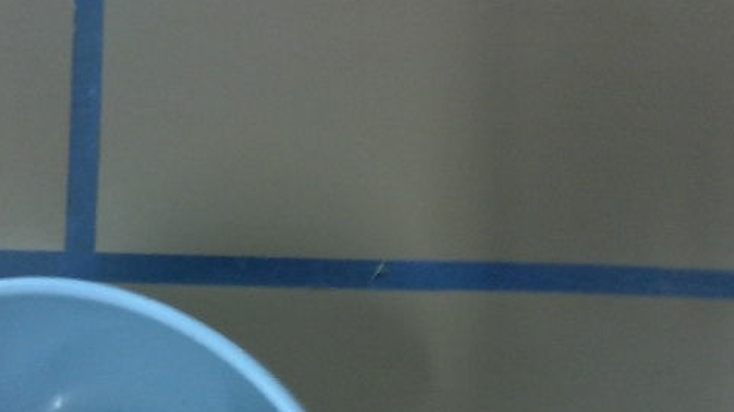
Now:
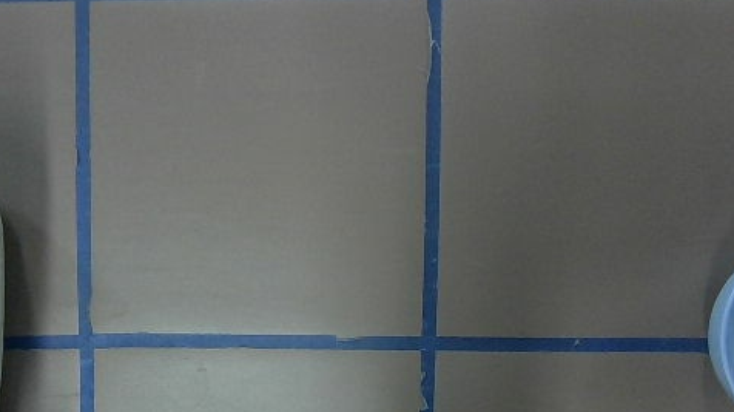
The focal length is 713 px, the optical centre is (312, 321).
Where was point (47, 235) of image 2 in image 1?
out of view
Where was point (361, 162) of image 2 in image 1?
out of view
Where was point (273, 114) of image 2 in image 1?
out of view
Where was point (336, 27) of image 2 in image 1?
out of view
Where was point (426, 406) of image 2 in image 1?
out of view
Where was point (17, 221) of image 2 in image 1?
out of view
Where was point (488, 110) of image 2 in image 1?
out of view
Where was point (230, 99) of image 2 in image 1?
out of view
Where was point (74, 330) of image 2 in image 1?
out of view
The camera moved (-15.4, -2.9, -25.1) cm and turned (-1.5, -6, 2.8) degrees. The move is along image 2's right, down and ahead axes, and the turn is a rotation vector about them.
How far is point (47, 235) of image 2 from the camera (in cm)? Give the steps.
Same point in image 1: out of view, so can't triangulate
Depth by eye ≈ 50.0 cm
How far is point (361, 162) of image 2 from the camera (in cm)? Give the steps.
Same point in image 1: out of view, so can't triangulate
Depth by eye ≈ 48.8 cm
